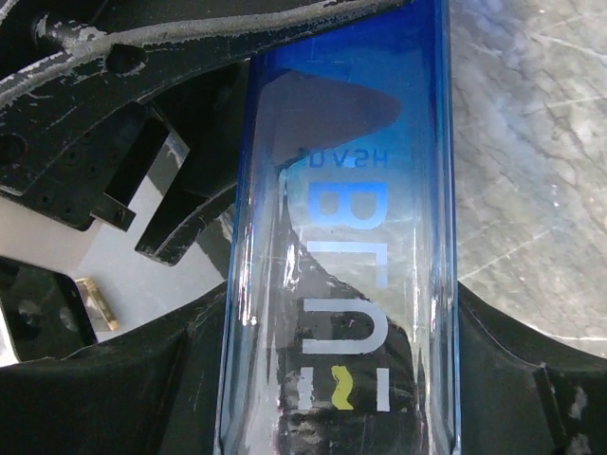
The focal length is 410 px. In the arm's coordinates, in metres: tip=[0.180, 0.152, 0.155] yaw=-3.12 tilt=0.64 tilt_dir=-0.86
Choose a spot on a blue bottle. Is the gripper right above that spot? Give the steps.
Blue bottle: pixel (340, 378)
Spot straight below the gripper: (347, 277)
Offset right in the image ≈ 0.021 m
Offset up in the image ≈ -0.001 m
Image right, in the arm's axes = (cos(yaw), sin(yaw)) = (cos(-3.12), sin(-3.12)) = (-1.000, -0.022)
Image up, in the arm's axes = (-sin(yaw), cos(yaw)) = (0.022, -1.000)
Move = offset right × image right + offset up × image up = 0.021 × (-1.000, -0.022) + (-0.001) × (0.022, -1.000) = (-0.021, 0.001) m
New position = tip + move = (0.180, 0.152) + (-0.021, 0.001) = (0.159, 0.153) m
Distance to move = √((-0.021)² + 0.001²) = 0.021 m
Lined up (within 0.02 m)? 0.021 ≥ 0.02, so no
